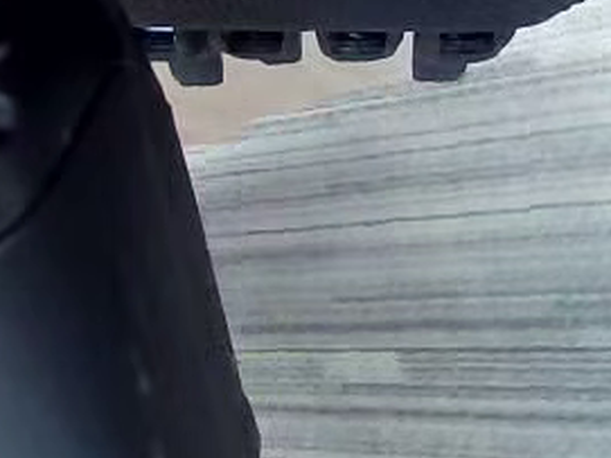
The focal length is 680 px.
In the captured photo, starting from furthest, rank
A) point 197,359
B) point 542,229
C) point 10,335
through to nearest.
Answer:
point 542,229 → point 197,359 → point 10,335

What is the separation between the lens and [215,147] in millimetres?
726

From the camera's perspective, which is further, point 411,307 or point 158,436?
point 411,307

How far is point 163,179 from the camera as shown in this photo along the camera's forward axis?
0.07 m

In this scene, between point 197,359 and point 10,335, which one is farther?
point 197,359

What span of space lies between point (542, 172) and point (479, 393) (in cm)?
20.5

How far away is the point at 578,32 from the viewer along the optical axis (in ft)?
1.93

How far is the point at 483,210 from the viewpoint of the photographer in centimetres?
62.4

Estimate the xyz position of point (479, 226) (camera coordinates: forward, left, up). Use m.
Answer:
(0.625, -0.156, 0.002)

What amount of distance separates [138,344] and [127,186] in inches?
0.53

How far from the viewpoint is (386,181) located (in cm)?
65.7

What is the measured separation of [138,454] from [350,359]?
0.63 m

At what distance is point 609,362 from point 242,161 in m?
0.39

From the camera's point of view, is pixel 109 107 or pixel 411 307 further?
pixel 411 307

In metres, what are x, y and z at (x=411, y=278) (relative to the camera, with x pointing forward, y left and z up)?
(0.651, -0.099, -0.047)

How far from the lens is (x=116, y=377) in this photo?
0.180ft

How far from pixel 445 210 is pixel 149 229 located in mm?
593

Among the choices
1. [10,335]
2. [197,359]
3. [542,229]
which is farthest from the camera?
[542,229]

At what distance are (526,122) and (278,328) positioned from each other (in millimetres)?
311

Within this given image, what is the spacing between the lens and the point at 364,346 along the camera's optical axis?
67.1 cm

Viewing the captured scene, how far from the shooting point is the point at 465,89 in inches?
24.61

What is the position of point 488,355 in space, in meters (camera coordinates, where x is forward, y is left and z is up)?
(0.627, -0.162, -0.113)

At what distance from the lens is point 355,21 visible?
0.09m
